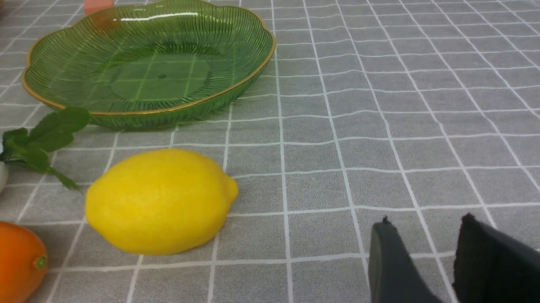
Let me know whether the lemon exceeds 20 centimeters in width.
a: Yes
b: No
b
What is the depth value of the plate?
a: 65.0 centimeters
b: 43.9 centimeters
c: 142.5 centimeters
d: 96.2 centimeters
b
